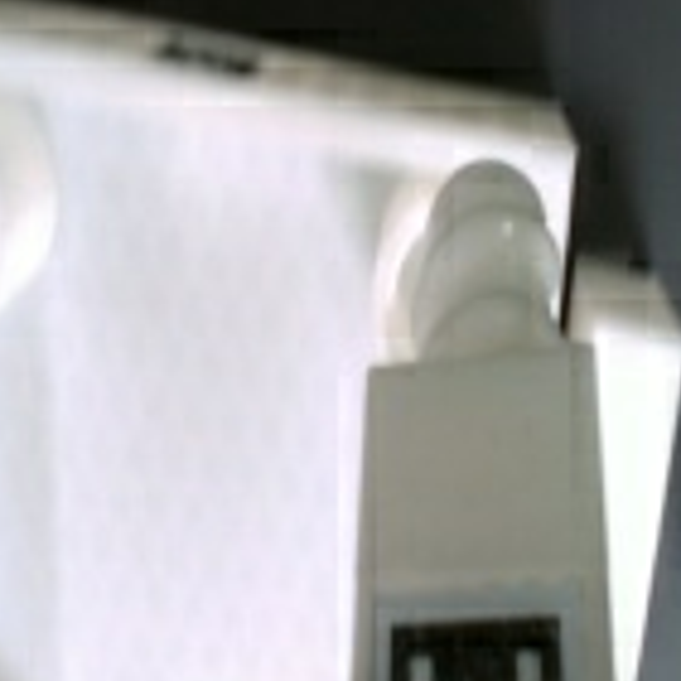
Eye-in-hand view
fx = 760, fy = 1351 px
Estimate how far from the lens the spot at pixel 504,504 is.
8.1 cm
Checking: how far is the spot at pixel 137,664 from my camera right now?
22.6 cm
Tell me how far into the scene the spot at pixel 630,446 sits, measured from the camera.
17.1 cm
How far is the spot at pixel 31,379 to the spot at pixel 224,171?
6.2 cm
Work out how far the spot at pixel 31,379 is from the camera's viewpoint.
21.1 cm
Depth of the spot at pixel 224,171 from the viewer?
19.6 cm
